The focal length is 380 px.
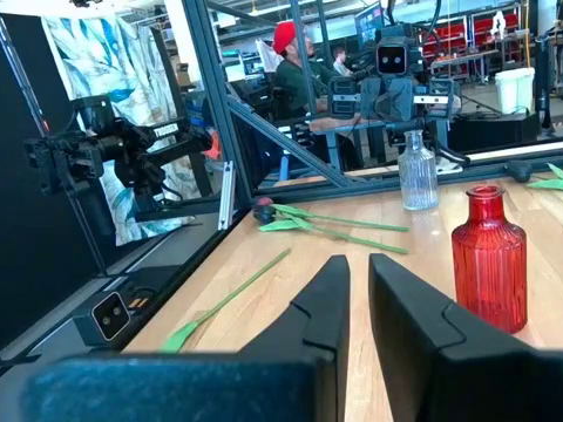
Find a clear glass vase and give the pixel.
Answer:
[416, 170]

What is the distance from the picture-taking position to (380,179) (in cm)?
74.2

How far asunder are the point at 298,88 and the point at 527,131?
1507mm

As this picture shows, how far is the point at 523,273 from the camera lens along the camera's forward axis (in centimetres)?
29.8

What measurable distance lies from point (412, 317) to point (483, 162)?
73.3cm

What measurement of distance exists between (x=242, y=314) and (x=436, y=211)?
34.0 cm

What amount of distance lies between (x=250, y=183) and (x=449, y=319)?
0.773 m

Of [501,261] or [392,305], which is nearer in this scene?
[392,305]

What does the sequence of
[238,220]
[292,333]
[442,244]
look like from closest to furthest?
[292,333], [442,244], [238,220]

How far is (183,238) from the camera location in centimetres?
74.2

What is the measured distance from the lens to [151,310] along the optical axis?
50.5 cm

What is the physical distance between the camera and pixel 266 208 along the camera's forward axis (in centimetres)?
72.8

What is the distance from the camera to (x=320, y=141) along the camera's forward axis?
2.223 metres

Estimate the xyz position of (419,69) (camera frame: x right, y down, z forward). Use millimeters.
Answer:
(203, -208, 537)

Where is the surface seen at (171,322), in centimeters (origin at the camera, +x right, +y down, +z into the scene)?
(-12.9, 13.3, 46.4)

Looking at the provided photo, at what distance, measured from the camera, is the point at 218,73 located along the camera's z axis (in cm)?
74.3

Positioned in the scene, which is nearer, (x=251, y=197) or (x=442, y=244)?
(x=442, y=244)

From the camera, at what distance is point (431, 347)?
0.059 m
